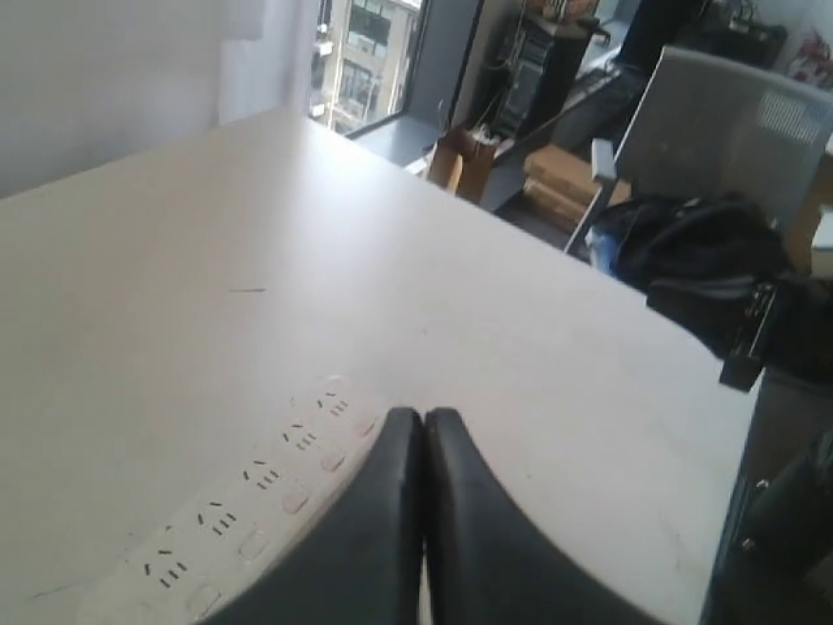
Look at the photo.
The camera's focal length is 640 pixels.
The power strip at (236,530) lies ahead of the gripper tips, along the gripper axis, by 23.1 cm.
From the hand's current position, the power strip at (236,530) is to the left.
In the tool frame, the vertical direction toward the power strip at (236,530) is down.
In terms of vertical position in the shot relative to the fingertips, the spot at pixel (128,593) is further down.
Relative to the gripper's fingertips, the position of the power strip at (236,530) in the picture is lower.
